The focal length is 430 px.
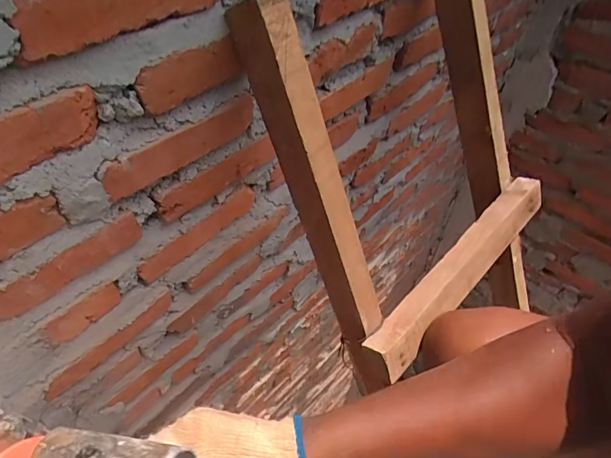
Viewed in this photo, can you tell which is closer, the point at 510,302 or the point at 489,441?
the point at 489,441

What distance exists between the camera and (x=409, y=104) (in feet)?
2.617

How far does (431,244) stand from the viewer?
5.354 feet

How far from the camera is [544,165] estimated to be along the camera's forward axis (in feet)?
3.807

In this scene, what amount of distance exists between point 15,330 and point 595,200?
1.276 meters

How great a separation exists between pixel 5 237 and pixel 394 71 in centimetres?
57.9

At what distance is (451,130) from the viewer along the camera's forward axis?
42.73 inches

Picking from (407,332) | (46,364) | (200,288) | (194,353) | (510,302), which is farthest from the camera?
(510,302)

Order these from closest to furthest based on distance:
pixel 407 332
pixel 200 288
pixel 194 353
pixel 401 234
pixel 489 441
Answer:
1. pixel 489 441
2. pixel 407 332
3. pixel 200 288
4. pixel 194 353
5. pixel 401 234

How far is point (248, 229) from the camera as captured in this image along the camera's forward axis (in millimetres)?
622

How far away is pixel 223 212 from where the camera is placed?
0.570 metres

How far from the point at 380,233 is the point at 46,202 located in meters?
0.842

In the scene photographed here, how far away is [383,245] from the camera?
1.184m

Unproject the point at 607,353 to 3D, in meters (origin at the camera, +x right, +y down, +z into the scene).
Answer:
(0.217, 0.090, 0.323)

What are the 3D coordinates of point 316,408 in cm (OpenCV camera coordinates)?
(4.4, 72.4, 173.8)

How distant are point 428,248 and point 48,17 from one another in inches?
59.17

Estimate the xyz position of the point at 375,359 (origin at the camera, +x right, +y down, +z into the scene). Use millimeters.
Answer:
(87, 164, 547)

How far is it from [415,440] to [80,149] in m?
0.365

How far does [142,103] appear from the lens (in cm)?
37.5

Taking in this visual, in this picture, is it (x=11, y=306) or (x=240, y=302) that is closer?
(x=11, y=306)

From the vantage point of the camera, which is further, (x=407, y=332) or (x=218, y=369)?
(x=218, y=369)

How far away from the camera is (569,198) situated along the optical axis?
1.179 meters

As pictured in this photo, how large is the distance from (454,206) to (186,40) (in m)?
1.336
